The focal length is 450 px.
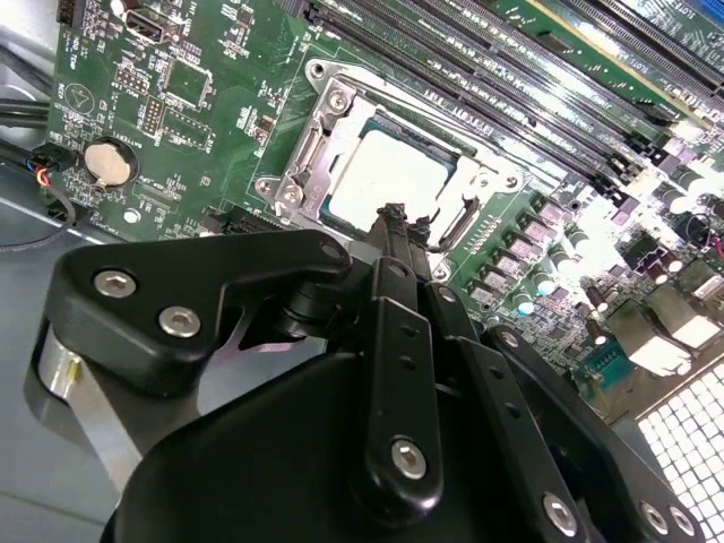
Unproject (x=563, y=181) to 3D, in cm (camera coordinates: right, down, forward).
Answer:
(8.8, -3.8, 19.4)

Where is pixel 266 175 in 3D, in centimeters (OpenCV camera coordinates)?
(-4.2, -4.2, 20.1)

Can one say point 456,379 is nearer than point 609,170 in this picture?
Yes

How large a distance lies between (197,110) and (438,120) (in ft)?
0.328

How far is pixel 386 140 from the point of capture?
0.592 ft

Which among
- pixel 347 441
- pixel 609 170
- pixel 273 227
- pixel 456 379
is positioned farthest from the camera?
pixel 273 227

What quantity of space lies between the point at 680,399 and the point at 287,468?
0.216 m

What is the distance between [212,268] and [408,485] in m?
0.052

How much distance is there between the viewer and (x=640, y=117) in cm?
17.4

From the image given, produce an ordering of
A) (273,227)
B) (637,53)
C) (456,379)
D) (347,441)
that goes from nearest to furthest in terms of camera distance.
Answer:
(347,441) → (456,379) → (637,53) → (273,227)

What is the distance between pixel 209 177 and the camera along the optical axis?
203mm

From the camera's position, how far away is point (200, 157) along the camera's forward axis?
19.9 cm

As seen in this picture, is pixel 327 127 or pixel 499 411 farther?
pixel 327 127

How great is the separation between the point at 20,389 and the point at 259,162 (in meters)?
0.123

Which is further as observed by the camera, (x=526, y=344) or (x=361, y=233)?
(x=361, y=233)

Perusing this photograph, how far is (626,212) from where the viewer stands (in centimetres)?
18.1

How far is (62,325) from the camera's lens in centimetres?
6.8

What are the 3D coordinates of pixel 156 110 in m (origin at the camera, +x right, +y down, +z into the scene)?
(-0.086, -0.067, 0.189)

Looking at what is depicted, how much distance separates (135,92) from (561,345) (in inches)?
9.51

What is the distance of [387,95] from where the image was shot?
0.578 ft

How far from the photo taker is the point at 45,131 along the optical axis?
0.648 ft

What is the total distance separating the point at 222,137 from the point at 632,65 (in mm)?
165

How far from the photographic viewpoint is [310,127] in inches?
7.19
